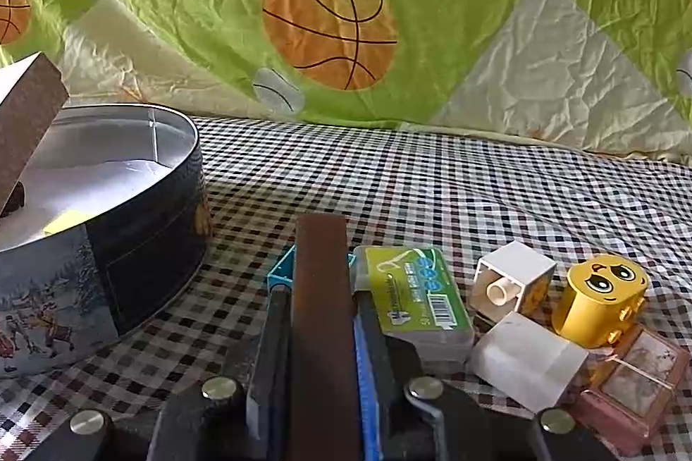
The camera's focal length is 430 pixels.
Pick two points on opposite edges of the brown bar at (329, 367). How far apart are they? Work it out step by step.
Actual size: about 1.5 cm
Opposite edges: (290, 367), (356, 367)
Size in pixels = 356 - 290 = 66 px
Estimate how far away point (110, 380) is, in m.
0.168
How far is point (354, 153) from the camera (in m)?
0.450
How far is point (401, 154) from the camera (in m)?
0.447
